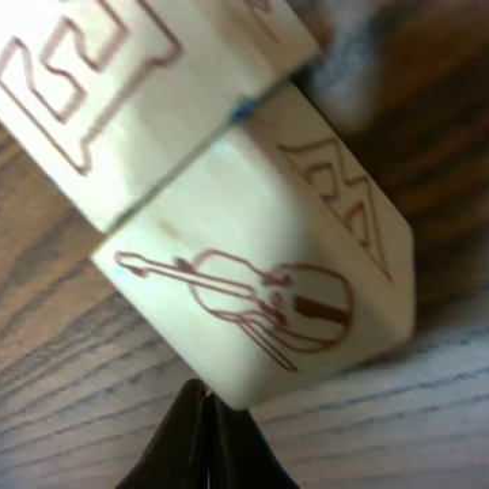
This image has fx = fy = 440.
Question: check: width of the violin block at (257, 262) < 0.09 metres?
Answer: yes

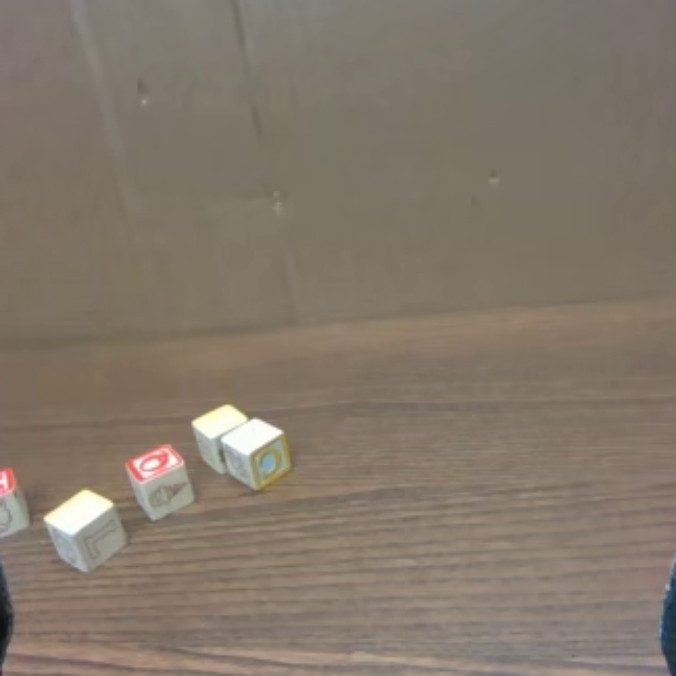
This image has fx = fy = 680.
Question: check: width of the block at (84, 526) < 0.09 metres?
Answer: yes

